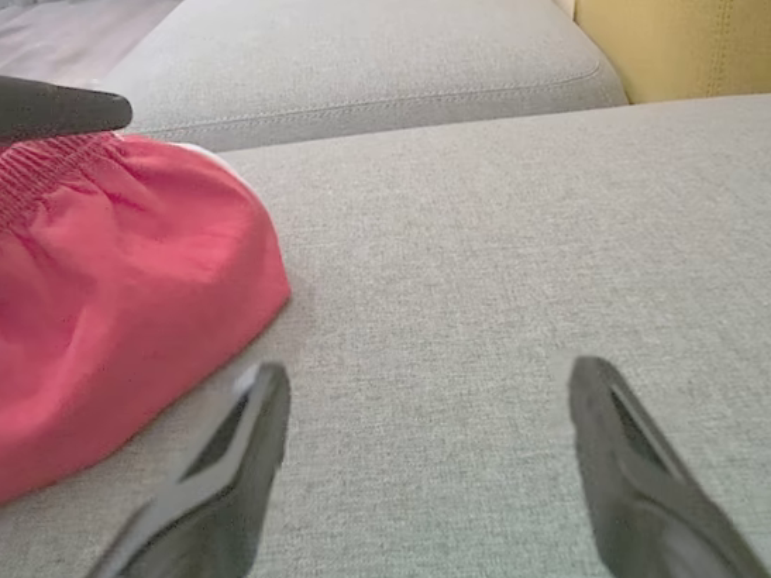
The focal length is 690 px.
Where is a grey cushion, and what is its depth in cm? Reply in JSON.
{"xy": [389, 33], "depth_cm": 69.6}
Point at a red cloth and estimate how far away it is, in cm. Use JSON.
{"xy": [6, 293], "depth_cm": 19.6}
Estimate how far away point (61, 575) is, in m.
0.185
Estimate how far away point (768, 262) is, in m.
0.270
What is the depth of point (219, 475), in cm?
8.6
